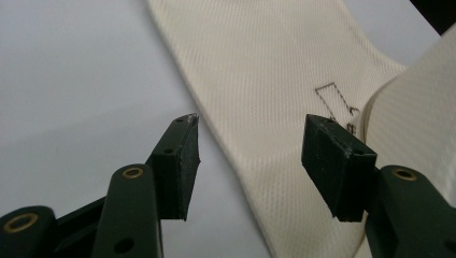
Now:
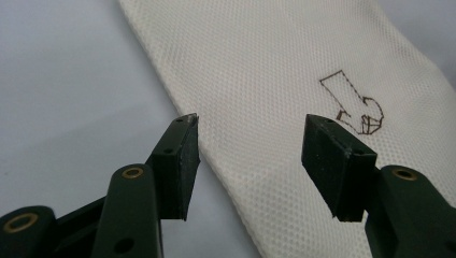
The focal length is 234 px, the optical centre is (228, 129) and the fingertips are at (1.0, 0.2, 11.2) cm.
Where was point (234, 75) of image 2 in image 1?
[243, 79]
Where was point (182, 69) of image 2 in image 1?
[200, 69]
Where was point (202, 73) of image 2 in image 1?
[217, 74]
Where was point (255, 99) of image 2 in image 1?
[260, 100]
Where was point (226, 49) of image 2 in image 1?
[237, 56]
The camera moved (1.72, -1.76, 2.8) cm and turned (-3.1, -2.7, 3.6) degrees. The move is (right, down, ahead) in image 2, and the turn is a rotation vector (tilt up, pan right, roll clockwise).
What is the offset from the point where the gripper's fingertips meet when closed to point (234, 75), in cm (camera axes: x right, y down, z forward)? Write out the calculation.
In image 1: (243, 79)
Lens distortion: small
Without the rotation = (243, 79) rotated by (3.1, 2.7, -3.6) degrees = (251, 64)
Shift in x = 251 - 234 = 17 px
Pixels from centre = 251 - 228 = 23 px
Depth = (focal length * move right - pixels from centre * move ahead) / shift = (234 * 1.72 - 23 * 2.8) / 17 = (402.48 - 64.4) / 17 = 338.08 / 17 = 19.9 cm
Right of the camera = (x - centre x) * depth / focal length = (234 - 228) * 19.9 / 234 = 0.5 cm
Down from the camera = (y - centre y) * depth / focal length = (75 - 129) * 19.9 / 234 = -4.6 cm
Offset = (right, down, depth) - fingertips = (0.5, -4.6, 19.9) - (1.0, 0.2, 11.2) = (-0.5, -4.8, 8.7) cm
Between the fingers? no
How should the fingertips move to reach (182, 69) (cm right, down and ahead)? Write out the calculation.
In image 1: (200, 69)
Lens distortion: small
Without the rotation = (200, 69) rotated by (3.1, 2.7, -3.6) degrees = (207, 57)
Shift in x = 207 - 182 = 25 px
Pixels from centre = 207 - 228 = -21 px
Depth = (focal length * move right - pixels from centre * move ahead) / shift = (234 * 1.72 - (-21) * 2.8) / 25 = (402.48 - (-58.8)) / 25 = 461.28 / 25 = 18.5 cm
Right of the camera = (x - centre x) * depth / focal length = (182 - 228) * 18.5 / 234 = -3.6 cm
Down from the camera = (y - centre y) * depth / focal length = (69 - 129) * 18.5 / 234 = -4.7 cm
Offset = (right, down, depth) - fingertips = (-3.6, -4.7, 18.5) - (1.0, 0.2, 11.2) = (-4.6, -4.9, 7.3) cm
Between the fingers? no
